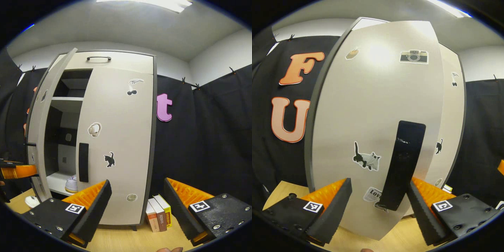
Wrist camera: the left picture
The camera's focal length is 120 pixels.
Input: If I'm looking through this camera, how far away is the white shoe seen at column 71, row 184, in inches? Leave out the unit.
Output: 15.9
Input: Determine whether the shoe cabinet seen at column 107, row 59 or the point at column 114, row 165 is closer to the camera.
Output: point at column 114, row 165
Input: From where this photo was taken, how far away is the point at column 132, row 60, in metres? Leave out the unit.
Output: 0.461
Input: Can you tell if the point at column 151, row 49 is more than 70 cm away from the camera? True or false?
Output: true
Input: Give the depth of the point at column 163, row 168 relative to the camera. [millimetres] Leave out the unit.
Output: 756
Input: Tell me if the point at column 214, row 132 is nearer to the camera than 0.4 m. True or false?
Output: false
